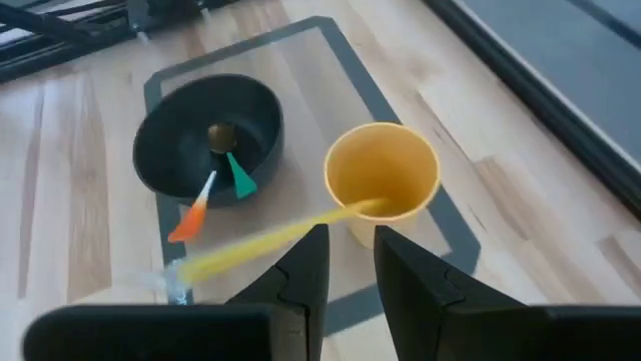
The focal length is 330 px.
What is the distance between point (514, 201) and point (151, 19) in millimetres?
562

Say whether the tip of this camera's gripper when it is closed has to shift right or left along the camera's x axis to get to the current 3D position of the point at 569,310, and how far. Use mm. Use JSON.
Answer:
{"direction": "right", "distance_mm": 17}

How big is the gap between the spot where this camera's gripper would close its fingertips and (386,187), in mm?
206

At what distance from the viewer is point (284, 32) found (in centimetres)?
48.0

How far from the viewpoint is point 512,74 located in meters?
0.370

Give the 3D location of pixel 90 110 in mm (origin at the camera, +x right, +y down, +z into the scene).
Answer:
(-324, -101, 450)

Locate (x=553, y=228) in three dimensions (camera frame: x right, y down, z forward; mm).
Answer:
(212, 41, 297)

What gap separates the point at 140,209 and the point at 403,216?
0.976 feet

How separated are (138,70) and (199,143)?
0.701 ft

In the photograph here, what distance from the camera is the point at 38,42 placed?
20.21 inches

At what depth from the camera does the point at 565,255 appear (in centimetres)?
28.5

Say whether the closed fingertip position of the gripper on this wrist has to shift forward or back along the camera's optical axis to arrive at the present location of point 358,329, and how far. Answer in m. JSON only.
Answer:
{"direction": "forward", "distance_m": 0.168}

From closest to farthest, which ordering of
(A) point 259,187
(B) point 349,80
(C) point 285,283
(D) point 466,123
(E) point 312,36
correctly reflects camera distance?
1. (C) point 285,283
2. (A) point 259,187
3. (D) point 466,123
4. (B) point 349,80
5. (E) point 312,36

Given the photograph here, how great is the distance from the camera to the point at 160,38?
511 millimetres

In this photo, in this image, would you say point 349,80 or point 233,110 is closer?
point 233,110

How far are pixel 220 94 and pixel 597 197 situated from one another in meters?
0.389

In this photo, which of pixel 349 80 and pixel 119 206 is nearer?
pixel 119 206

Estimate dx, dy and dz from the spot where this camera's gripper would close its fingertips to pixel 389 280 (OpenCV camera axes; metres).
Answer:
(0.007, 0.008, -0.021)

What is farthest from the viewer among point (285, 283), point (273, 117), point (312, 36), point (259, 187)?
point (312, 36)

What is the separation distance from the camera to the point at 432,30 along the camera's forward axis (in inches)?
17.43

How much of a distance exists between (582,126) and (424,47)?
20.5 cm

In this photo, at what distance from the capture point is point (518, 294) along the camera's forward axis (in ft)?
0.901

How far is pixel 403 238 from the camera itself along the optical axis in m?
0.094

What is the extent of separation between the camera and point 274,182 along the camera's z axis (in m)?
0.358

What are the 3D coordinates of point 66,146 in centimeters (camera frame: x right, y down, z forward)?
(-33.6, -4.7, 42.3)

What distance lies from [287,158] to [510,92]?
0.269m
